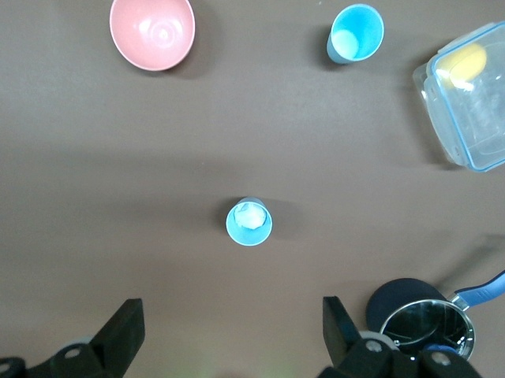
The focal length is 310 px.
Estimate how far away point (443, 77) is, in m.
0.46
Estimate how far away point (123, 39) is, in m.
0.48
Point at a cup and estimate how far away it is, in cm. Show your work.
Location: (249, 222)
Edges: (233, 239), (265, 207)
Apparent size = sqrt((265 - 233)**2 + (239 - 207)**2) = 45 px
Real size ~ 8.4 cm
Depth = focal length * real size / apparent size = 310 * 8.4 / 45 = 57.9 cm
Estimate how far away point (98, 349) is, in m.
0.11
